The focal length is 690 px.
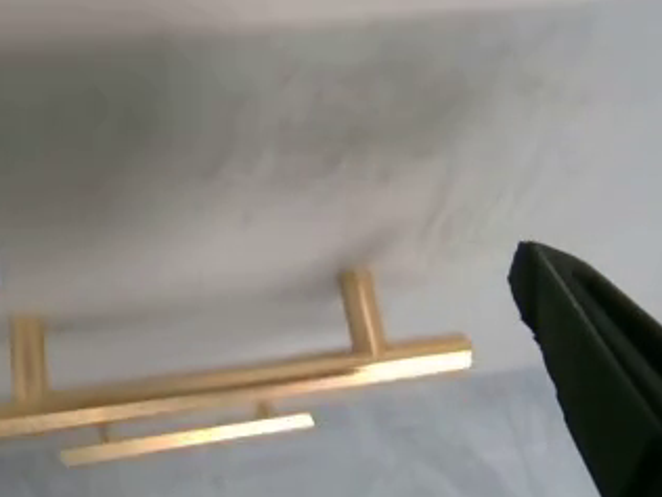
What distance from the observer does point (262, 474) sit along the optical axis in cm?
63.8

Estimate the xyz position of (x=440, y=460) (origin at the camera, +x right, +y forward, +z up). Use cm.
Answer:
(10.2, 67.4, -20.2)

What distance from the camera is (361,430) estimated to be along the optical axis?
0.669 metres

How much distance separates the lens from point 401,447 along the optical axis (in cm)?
67.0

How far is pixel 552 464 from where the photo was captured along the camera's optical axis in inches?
27.23

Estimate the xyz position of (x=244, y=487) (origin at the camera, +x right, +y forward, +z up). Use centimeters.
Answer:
(-8.1, 63.1, -22.4)

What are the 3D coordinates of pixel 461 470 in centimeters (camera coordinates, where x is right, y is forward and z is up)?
(12.1, 67.4, -21.1)

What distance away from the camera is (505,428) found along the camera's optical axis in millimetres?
697

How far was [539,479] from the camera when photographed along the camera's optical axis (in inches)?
26.97

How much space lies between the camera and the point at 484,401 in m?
0.704

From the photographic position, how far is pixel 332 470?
2.137 ft

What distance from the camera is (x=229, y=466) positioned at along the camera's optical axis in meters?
0.637
